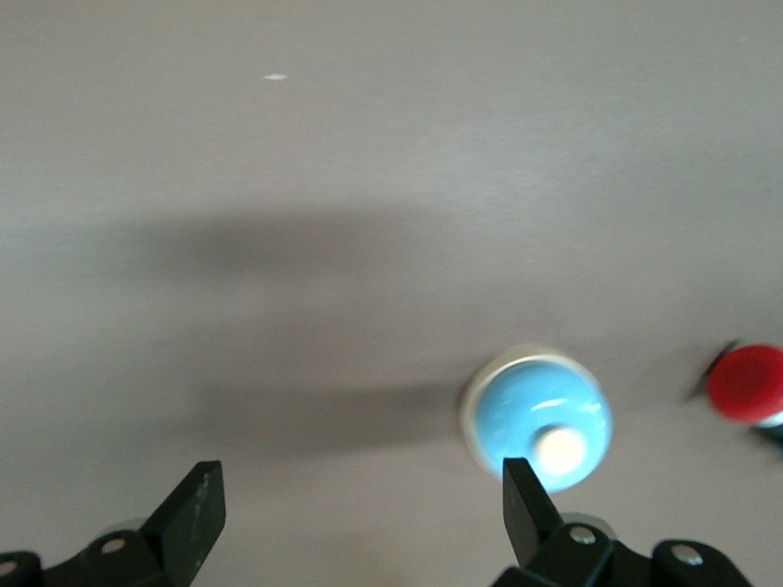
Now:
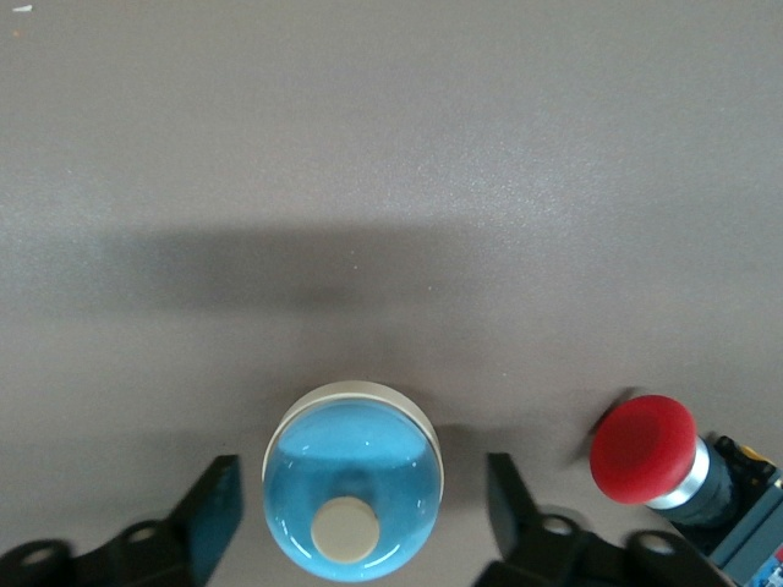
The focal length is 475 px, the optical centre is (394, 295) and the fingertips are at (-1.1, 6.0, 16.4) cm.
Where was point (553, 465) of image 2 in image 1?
[677, 400]
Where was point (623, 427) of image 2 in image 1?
[736, 368]
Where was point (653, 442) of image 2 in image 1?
[765, 378]
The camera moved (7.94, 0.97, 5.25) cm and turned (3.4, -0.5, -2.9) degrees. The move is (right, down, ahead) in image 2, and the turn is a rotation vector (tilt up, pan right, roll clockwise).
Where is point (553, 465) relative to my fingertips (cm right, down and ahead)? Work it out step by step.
Same point in image 1: (677, 400)
Lens distortion: small
With the camera's turn undone = (677, 400) rotated by (-3.4, 0.5, 2.9) degrees = (681, 445)
Shift in x = 681 - 553 = 128 px
Pixels from centre = 681 - 394 = 287 px
Depth = (focal length * move right - pixels from centre * move ahead) / shift = (475 * 7.94 - 287 * 5.25) / 128 = (3771.5 - 1506.75) / 128 = 2264.75 / 128 = 17.7 cm
Right of the camera = (x - centre x) * depth / focal length = (553 - 394) * 17.7 / 475 = 5.9 cm
Down from the camera = (y - centre y) * depth / focal length = (465 - 295) * 17.7 / 475 = 6.3 cm
Offset = (right, down, depth) - fingertips = (5.9, 6.3, 17.7) - (-1.1, 6.0, 16.4) = (7.0, 0.3, 1.3) cm
Between the fingers? no
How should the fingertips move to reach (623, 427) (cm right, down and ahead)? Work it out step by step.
Same point in image 1: (736, 368)
Lens distortion: small
With the camera's turn undone = (736, 368) rotated by (-3.4, 0.5, 2.9) degrees = (742, 415)
Shift in x = 742 - 623 = 119 px
Pixels from centre = 742 - 394 = 348 px
Depth = (focal length * move right - pixels from centre * move ahead) / shift = (475 * 7.94 - 348 * 5.25) / 119 = (3771.5 - 1827) / 119 = 1944.5 / 119 = 16.3 cm
Right of the camera = (x - centre x) * depth / focal length = (623 - 394) * 16.3 / 475 = 7.9 cm
Down from the camera = (y - centre y) * depth / focal length = (427 - 295) * 16.3 / 475 = 4.5 cm
Offset = (right, down, depth) - fingertips = (7.9, 4.5, 16.3) - (-1.1, 6.0, 16.4) = (9.0, -1.5, -0.1) cm
Between the fingers? no
